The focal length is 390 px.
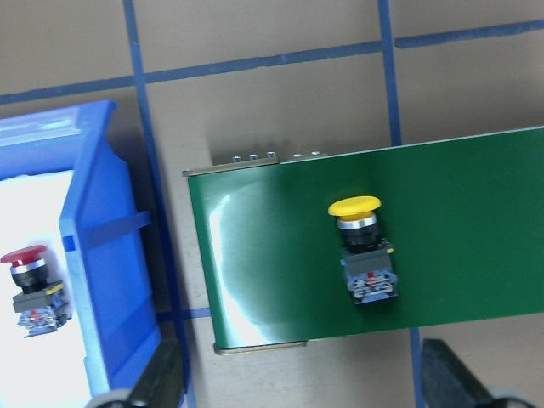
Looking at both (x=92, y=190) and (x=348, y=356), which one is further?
(x=348, y=356)

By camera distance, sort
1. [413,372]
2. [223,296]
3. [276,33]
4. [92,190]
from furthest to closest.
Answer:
[413,372]
[276,33]
[223,296]
[92,190]

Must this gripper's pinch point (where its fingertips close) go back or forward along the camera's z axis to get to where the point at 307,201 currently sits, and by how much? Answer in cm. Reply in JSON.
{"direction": "forward", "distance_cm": 15.9}

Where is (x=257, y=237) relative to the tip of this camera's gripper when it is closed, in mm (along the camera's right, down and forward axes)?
(-26, -31, 163)

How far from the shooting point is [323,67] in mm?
374

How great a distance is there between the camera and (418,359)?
0.404 meters

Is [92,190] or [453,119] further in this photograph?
[453,119]

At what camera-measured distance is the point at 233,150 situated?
38.6 centimetres

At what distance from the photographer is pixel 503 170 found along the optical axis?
31.1 cm

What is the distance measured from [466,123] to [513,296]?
0.162m

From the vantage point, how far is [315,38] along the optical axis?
14.60 inches

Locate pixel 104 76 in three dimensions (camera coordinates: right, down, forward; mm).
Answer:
(-164, -125, 382)

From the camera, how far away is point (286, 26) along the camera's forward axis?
1.216ft

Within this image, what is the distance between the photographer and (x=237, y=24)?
37.2 cm

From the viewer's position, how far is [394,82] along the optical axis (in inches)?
14.66

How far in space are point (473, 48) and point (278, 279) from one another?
0.279 metres

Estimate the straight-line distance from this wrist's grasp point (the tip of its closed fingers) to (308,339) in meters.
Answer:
0.182

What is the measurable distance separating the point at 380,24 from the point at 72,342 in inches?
16.65

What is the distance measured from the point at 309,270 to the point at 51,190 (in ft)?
0.832

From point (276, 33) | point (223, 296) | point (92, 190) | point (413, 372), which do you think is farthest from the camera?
point (413, 372)

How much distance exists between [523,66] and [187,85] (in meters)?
0.317

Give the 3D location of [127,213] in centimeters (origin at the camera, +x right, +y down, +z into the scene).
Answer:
(-13.5, 0.8, 36.5)

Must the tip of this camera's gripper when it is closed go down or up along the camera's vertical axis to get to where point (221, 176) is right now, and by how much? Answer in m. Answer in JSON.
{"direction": "up", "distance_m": 0.081}

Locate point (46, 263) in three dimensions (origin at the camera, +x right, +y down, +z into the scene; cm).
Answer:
(-21.8, 5.6, 37.6)

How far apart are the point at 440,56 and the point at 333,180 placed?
17.0 cm

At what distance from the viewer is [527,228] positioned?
0.315 meters

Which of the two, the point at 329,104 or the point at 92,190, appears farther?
the point at 329,104
